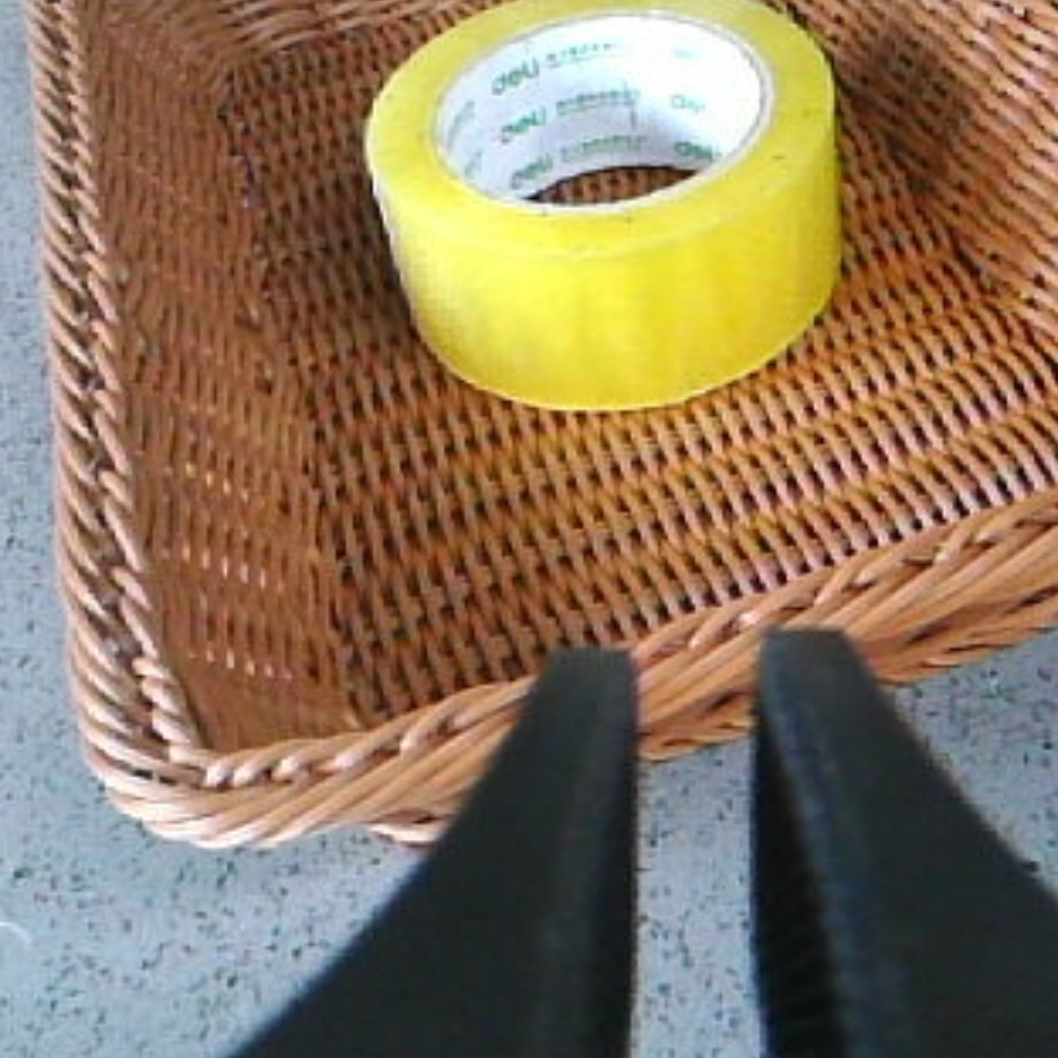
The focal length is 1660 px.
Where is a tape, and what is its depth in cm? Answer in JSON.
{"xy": [639, 303], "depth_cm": 36.2}
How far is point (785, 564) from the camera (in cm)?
34.5
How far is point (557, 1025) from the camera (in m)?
0.070
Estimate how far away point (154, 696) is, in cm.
27.0
